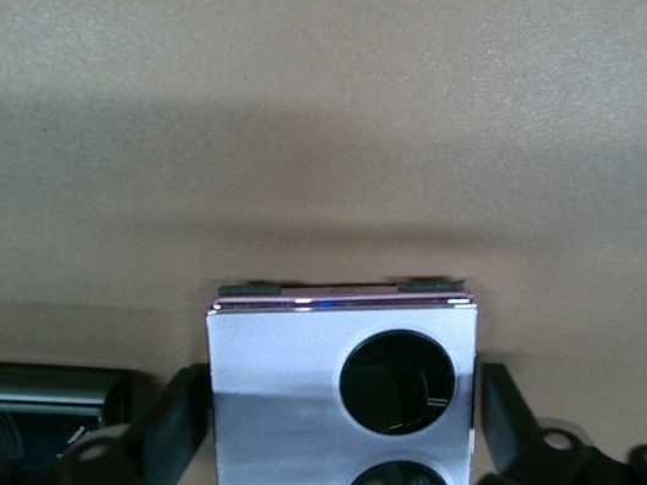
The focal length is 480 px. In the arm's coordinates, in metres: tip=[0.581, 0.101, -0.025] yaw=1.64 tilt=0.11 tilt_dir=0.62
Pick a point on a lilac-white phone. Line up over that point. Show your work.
Lilac-white phone: at (274, 385)
Where the gripper would land: (346, 375)
Error right in the picture ≈ -0.019 m
Error up in the picture ≈ 0.014 m (measured in the arm's xy plane; from this camera angle, the point appears below the landing spot)
Picture right, in the arm's axes = (cos(yaw), sin(yaw)) = (cos(1.64), sin(1.64)) = (-0.069, 0.998)
Picture up, in the arm's axes = (-sin(yaw), cos(yaw)) = (-0.998, -0.069)
Move = error right × picture right + error up × picture up = -0.019 × (-0.069, 0.998) + 0.014 × (-0.998, -0.069) = (-0.013, -0.020) m
Goal = tip + move = (0.581, 0.101) + (-0.013, -0.020) = (0.568, 0.081) m
Length of the move = √((-0.013)² + (-0.020)²) = 0.024 m
Already lined up (within 0.02 m)? 0.024 ≥ 0.02, so no
